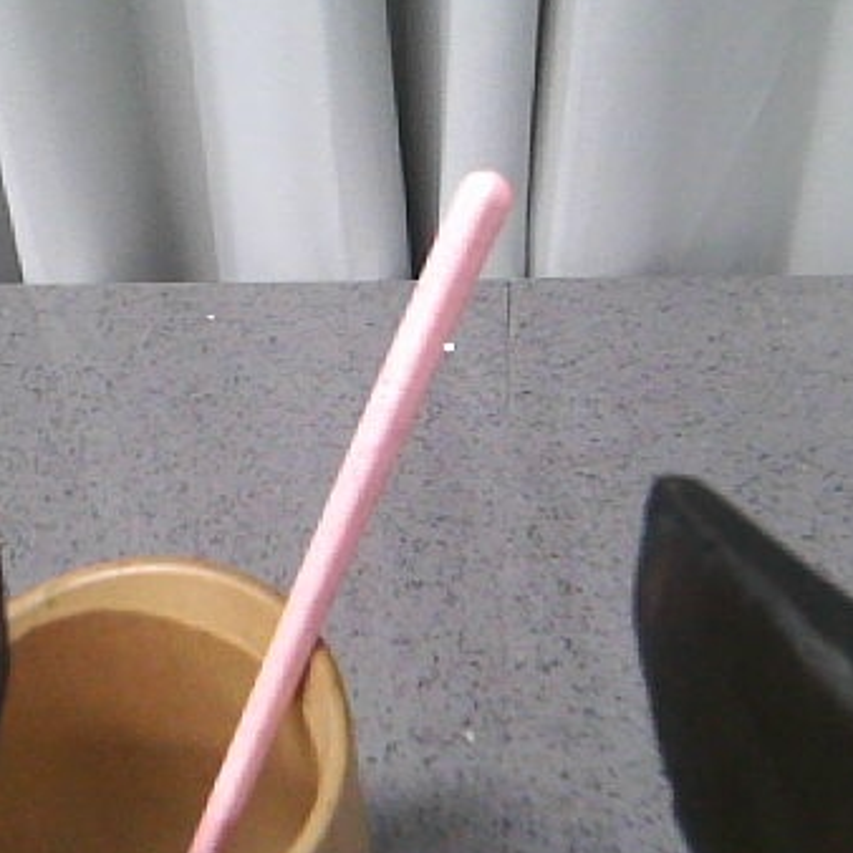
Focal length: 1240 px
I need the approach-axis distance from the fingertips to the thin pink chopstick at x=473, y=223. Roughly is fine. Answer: ~0.09 m.
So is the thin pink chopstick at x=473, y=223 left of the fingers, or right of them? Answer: Right.
